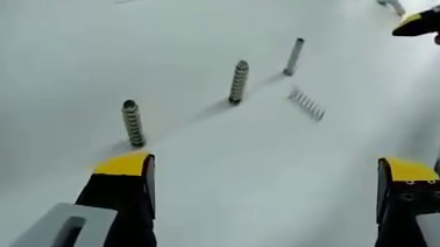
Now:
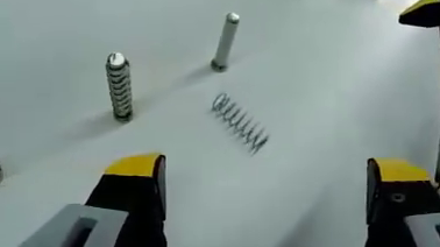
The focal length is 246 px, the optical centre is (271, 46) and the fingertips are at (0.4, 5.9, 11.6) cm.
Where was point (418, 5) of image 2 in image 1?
[406, 21]
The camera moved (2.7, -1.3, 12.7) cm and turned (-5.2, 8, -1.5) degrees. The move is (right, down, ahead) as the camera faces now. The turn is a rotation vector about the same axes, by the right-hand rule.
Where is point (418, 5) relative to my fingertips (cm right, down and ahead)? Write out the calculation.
Match in image 1: (406, 21)
Lens distortion: too large to triangulate
Estimated depth ≈ 19.7 cm
Right of the camera ≈ 13.7 cm
Down from the camera ≈ -3.9 cm
Offset = (right, down, depth) - fingertips = (13.7, -3.9, 19.7) - (0.4, 5.9, 11.6) = (13.3, -9.8, 8.1) cm
Between the fingers? no
